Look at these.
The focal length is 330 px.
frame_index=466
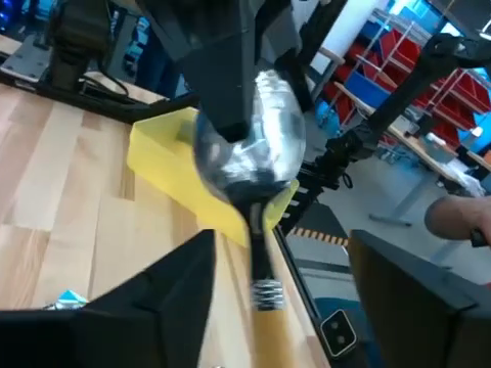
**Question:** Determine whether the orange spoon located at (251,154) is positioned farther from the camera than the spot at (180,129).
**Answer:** no

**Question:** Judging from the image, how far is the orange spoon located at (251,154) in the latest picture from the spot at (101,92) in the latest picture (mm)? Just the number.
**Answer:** 574

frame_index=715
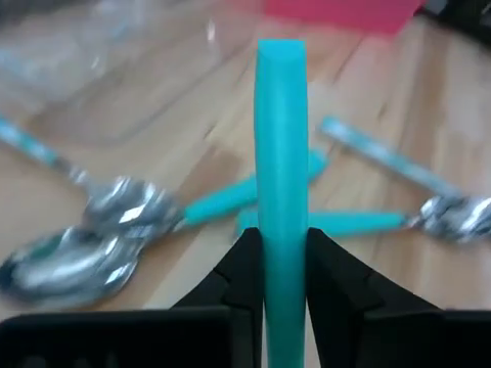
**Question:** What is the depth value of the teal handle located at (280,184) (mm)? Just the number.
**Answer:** 91

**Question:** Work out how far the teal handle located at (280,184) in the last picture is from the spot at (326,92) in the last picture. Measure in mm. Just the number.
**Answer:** 244

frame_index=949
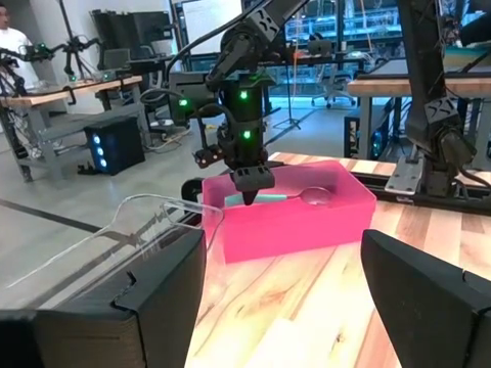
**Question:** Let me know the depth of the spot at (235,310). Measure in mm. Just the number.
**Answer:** 394

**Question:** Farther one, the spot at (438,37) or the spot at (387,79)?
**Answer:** spot at (387,79)

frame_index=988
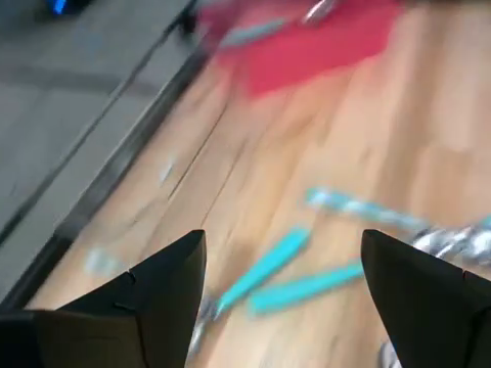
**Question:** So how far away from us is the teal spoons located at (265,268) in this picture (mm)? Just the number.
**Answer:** 318

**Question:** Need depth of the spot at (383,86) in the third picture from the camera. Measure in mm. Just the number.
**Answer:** 1735

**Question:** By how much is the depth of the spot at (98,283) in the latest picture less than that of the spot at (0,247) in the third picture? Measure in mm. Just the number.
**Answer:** 1903

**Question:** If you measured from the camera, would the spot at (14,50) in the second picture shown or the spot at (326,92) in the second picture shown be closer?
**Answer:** spot at (14,50) in the second picture shown

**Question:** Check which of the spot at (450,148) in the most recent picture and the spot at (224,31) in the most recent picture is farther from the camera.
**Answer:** spot at (224,31) in the most recent picture

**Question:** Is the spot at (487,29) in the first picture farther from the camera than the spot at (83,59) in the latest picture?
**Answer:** yes

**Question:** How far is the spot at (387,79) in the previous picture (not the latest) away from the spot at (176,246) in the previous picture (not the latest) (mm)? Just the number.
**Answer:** 2001

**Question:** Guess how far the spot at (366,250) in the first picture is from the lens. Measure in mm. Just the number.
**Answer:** 92

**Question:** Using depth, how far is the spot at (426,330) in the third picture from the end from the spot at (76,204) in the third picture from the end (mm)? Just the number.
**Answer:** 179

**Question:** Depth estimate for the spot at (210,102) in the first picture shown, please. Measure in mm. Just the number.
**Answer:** 118

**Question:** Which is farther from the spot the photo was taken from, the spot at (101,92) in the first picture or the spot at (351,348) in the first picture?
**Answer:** spot at (101,92) in the first picture

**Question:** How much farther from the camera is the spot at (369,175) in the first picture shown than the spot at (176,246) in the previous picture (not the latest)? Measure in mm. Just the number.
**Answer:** 4184

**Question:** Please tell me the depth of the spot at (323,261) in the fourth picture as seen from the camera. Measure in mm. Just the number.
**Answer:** 319

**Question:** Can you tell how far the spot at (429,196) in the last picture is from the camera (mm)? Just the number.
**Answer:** 330

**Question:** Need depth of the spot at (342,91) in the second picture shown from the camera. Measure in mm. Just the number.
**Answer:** 318

